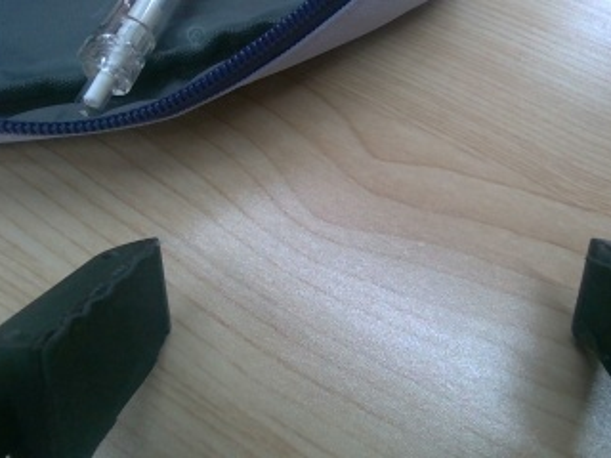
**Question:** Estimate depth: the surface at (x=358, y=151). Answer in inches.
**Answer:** 4.6 inches.

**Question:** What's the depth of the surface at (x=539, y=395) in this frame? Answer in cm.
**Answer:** 8.6 centimetres.

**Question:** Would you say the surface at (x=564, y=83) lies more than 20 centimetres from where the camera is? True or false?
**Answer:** False.

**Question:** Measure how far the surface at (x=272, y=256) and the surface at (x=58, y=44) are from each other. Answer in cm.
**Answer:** 9.5 centimetres.

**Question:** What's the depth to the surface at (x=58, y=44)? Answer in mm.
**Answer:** 131 millimetres.

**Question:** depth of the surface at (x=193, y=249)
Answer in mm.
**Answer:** 107 millimetres.

